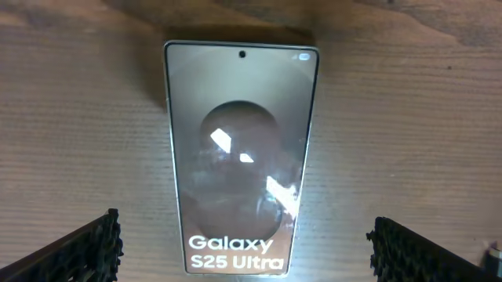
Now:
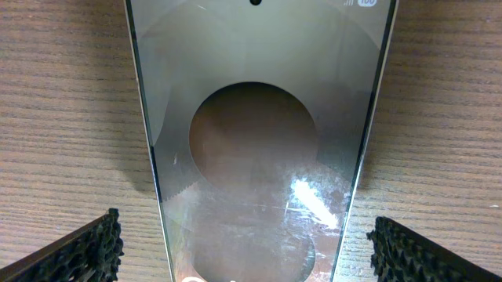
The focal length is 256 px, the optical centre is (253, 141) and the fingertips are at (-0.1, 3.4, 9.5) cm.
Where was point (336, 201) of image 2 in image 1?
[293, 174]
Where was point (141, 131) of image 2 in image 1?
[166, 132]
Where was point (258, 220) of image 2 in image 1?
[242, 189]
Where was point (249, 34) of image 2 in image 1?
[236, 72]
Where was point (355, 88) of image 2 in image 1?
[299, 104]
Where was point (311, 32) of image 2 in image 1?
[272, 72]
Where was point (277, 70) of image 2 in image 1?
[254, 93]
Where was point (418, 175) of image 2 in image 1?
[344, 158]
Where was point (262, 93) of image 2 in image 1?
[244, 107]
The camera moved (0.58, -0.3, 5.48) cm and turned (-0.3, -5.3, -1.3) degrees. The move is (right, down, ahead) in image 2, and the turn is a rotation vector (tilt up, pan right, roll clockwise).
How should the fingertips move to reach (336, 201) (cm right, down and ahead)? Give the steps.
Match in image 1: (293, 174)
Lens distortion: small
Corrected for the turn = (293, 174) rotated by (0.3, 5.3, 1.3) degrees = (317, 174)
Disparity in y = 174 − 201 = -27 px
Pixels from centre = 174 − 141 = 33 px
Depth = (focal length × move down − pixels from centre × move ahead) / disparity = (256 × (-0.3) − 33 × 5.48) / (-27) = (-76.8 − 180.84) / (-27) = -257.64 / (-27) = 9.5 cm
Right of the camera = (x − centre x) × depth / focal length = (336 − 253) × 9.5 / 256 = 3.1 cm
Down from the camera = (y − centre y) × depth / focal length = (201 − 141) × 9.5 / 256 = 2.2 cm
From the fingertips = (right, down, depth) − fingertips = (3.1, 2.2, 9.5) − (-0.1, 3.4, 9.5) = (3.2, -1.2, 0.0) cm
Would the fingertips close on that exact spot? maybe
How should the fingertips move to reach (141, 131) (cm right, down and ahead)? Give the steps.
Match in image 1: (166, 132)
Lens distortion: small
Corrected for the turn = (166, 132) rotated by (0.3, 5.3, 1.3) degrees = (192, 129)
Disparity in x = 192 − 141 = 51 px
Pixels from centre = 192 − 253 = -61 px
Depth = (focal length × move right − pixels from centre × move ahead) / disparity = (256 × 0.58 − (-61) × 5.48) / 51 = (148.48 − (-334.28)) / 51 = 482.76 / 51 = 9.5 cm
Right of the camera = (x − centre x) × depth / focal length = (141 − 253) × 9.5 / 256 = -4.2 cm
Down from the camera = (y − centre y) × depth / focal length = (131 − 141) × 9.5 / 256 = -0.4 cm
From the fingertips = (right, down, depth) − fingertips = (-4.2, -0.4, 9.5) − (-0.1, 3.4, 9.5) = (-4.1, -3.8, 0.0) cm
Would the fingertips close on that exact spot? no
